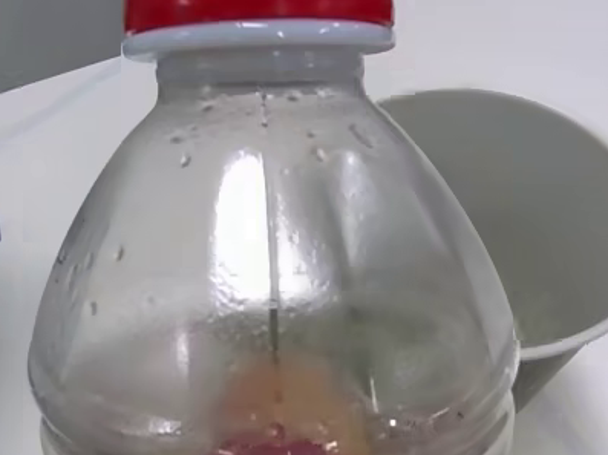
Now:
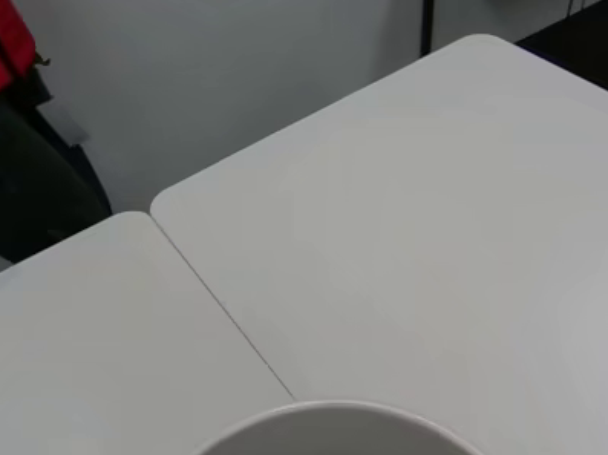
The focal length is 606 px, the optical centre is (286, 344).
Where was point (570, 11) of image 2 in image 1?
out of view
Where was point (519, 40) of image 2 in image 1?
out of view
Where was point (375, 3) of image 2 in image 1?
out of view
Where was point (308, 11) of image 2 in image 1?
out of view
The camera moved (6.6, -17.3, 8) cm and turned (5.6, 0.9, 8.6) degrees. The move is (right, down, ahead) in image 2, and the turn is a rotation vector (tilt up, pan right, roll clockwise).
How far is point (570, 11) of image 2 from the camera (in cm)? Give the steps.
Match in image 1: out of view, so can't triangulate
Depth by eye ≈ 211.9 cm
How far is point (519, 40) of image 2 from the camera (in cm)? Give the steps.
Match in image 1: out of view, so can't triangulate
Depth by eye ≈ 210.0 cm
